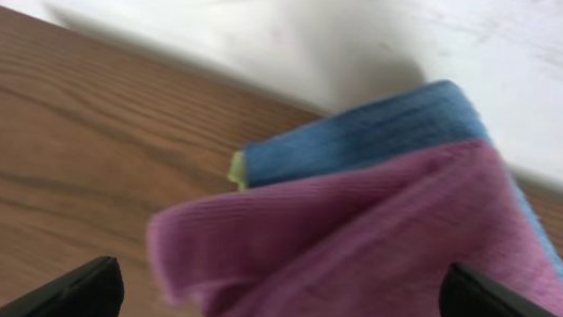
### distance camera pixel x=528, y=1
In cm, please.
20.1

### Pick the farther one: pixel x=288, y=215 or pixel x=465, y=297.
pixel x=288, y=215

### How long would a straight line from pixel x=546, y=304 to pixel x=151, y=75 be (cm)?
31.3

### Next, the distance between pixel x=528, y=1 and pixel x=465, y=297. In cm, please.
19.9

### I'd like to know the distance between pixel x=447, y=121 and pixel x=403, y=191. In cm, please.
4.4

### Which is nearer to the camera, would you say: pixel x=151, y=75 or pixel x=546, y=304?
pixel x=546, y=304

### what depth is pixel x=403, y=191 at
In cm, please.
13.8

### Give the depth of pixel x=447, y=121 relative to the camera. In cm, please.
15.6

